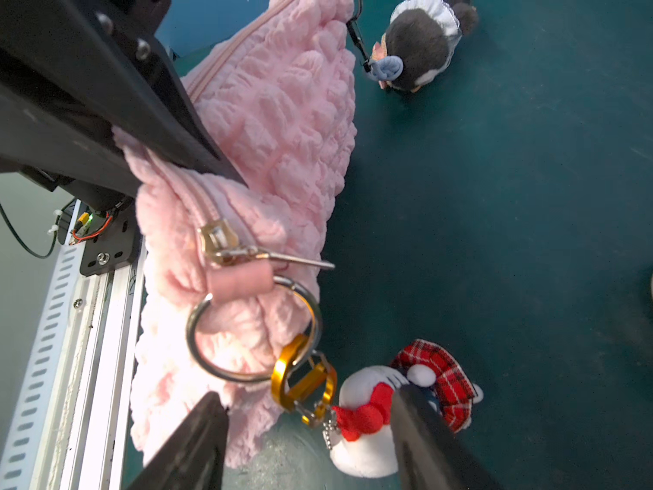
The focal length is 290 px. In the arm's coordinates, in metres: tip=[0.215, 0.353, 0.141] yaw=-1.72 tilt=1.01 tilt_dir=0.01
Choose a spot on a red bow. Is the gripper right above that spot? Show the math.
Red bow: pixel (365, 420)
Spot straight below the gripper: (347, 421)
Gap right in the image ≈ 0.017 m
Gap up in the image ≈ 0.000 m
Image right, in the arm's axes = (cos(yaw), sin(yaw)) = (cos(-1.72), sin(-1.72)) = (-0.149, -0.989)
Image up, in the arm's axes = (-sin(yaw), cos(yaw)) = (0.989, -0.149)
Move = gap right × image right + gap up × image up = 0.017 × (-0.149, -0.989) + 0.000 × (0.989, -0.149) = (-0.003, -0.017) m
Target = tip + move = (0.215, 0.353) + (-0.003, -0.017) = (0.212, 0.336) m
Distance to move = √((-0.003)² + (-0.017)²) = 0.017 m
Lined up (within 0.02 m)? 0.017 < 0.02, so yes
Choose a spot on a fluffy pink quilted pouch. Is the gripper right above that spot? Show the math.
Fluffy pink quilted pouch: pixel (270, 87)
Spot straight below the gripper: (347, 421)
Gap right in the image ≈ -0.009 m
Gap up in the image ≈ 0.127 m
Image right, in the arm's axes = (cos(yaw), sin(yaw)) = (cos(-1.72), sin(-1.72)) = (-0.149, -0.989)
Image up, in the arm's axes = (-sin(yaw), cos(yaw)) = (0.989, -0.149)
Move = gap right × image right + gap up × image up = -0.009 × (-0.149, -0.989) + 0.127 × (0.989, -0.149) = (0.127, -0.010) m
Target = tip + move = (0.215, 0.353) + (0.127, -0.010) = (0.342, 0.343) m
Distance to move = √(0.127² + (-0.010)²) = 0.127 m
Lined up (within 0.02 m)? 0.127 ≥ 0.02, so no
